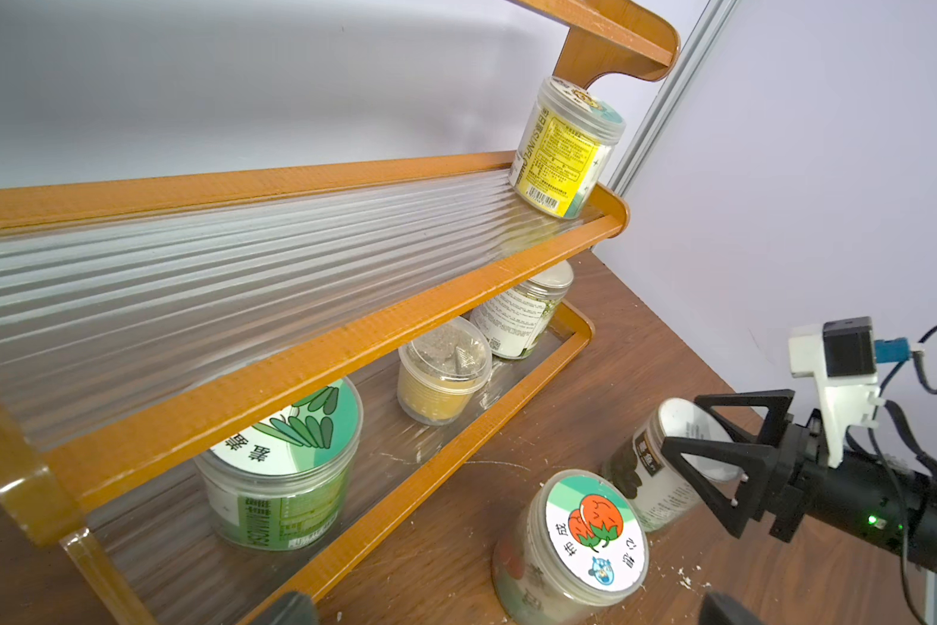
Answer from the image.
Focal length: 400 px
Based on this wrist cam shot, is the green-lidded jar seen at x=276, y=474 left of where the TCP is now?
Yes
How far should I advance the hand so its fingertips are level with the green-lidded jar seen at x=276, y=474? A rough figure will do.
Around 9 cm to go.
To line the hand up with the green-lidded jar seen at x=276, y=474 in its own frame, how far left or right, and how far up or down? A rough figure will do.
Move the gripper 11 cm to the left and 5 cm down.
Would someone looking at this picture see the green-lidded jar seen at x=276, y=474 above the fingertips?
Yes.
